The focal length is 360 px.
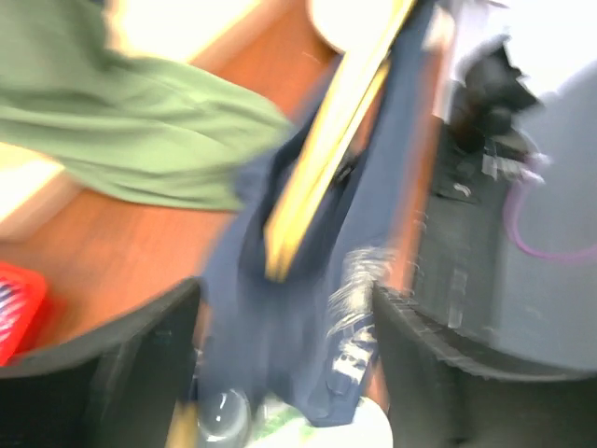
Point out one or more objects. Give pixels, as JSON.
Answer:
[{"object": "hanger", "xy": [326, 149]}]

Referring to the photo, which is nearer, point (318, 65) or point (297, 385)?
point (297, 385)

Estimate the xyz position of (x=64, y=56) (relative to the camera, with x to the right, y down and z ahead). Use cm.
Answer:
(-22.9, -16.3, 34.4)

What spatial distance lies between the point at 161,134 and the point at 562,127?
57.8 cm

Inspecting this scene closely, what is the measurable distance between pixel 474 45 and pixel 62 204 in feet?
2.202

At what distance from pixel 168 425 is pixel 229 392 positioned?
259 millimetres

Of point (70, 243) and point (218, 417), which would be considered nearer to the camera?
point (218, 417)

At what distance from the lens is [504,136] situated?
0.433 metres

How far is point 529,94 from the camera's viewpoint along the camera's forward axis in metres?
0.383

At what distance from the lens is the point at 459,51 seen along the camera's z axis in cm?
59.5

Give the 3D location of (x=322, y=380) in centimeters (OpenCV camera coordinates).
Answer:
(1.8, 15.4, 36.3)

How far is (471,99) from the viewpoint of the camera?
1.380 ft

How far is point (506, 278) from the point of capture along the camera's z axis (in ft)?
1.507

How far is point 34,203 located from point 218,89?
268 millimetres

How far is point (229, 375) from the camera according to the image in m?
0.348

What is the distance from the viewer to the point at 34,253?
44.8cm

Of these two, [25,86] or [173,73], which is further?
[173,73]

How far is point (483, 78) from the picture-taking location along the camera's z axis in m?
0.407
